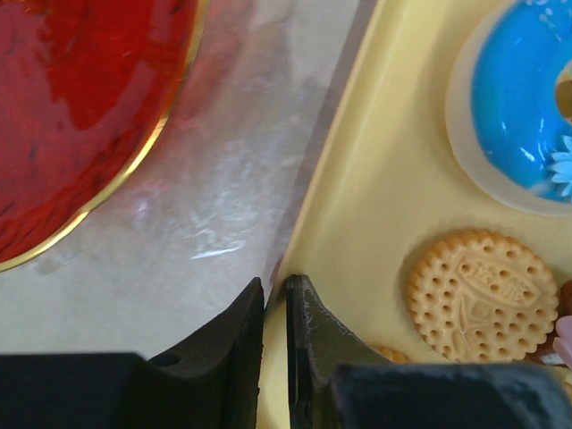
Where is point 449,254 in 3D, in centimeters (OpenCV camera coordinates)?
(5.7, 1.4, 13.0)

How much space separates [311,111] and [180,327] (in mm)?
107

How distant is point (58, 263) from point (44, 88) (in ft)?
0.251

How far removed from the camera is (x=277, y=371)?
160mm

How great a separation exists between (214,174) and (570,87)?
122mm

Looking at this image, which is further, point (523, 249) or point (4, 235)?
point (4, 235)

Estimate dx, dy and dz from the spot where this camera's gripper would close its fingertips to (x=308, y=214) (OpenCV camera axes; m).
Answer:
(0.010, -0.027, -0.004)

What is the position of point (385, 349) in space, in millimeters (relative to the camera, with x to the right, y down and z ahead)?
(39, 52, 147)

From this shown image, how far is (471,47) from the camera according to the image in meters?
0.114

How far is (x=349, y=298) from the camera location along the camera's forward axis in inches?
5.85

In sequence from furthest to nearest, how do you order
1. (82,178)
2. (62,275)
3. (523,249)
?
(62,275) → (82,178) → (523,249)

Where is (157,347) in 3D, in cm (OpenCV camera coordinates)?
(-5.8, 6.0, 17.4)

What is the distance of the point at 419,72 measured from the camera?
13.0 centimetres

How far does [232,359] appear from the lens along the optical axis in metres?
0.072

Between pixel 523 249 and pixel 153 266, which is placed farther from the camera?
pixel 153 266

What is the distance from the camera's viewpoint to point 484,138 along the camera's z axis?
0.109m

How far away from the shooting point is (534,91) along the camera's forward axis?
101 millimetres

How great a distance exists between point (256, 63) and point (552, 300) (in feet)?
0.431

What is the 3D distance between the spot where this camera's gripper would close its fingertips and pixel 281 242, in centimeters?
1.6

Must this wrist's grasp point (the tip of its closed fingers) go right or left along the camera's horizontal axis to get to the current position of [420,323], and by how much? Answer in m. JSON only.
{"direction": "right", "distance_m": 0.050}

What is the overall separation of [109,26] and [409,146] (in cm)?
12.3

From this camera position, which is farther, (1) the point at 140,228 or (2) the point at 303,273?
(1) the point at 140,228

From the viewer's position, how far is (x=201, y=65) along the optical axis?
0.148m

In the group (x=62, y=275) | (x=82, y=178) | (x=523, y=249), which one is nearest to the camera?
(x=523, y=249)

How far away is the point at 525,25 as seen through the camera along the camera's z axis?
0.322 feet

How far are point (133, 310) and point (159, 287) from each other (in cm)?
1.8

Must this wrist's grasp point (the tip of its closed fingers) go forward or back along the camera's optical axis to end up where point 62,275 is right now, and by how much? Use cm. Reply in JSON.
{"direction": "forward", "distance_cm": 3.2}
